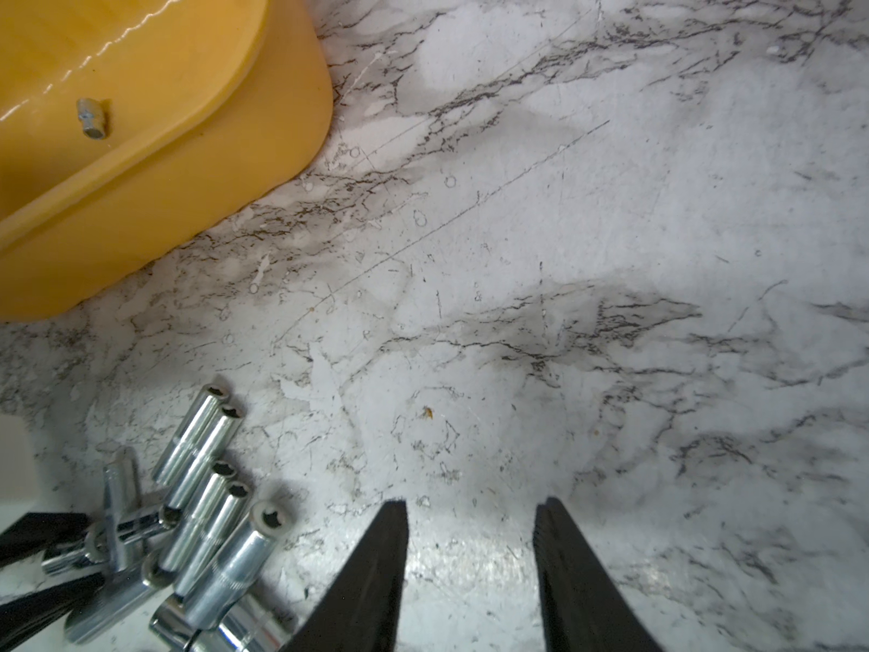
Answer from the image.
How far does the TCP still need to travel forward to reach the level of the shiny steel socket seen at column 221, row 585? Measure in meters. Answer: 0.028
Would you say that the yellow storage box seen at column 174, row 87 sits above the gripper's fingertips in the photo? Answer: yes
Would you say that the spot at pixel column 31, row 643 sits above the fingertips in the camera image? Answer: no
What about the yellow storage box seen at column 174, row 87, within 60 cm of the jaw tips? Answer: yes
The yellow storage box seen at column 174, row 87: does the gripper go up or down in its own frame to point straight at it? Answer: up
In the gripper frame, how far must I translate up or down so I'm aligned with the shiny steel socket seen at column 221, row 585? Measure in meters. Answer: 0.077 down
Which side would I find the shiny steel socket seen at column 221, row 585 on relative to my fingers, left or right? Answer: left
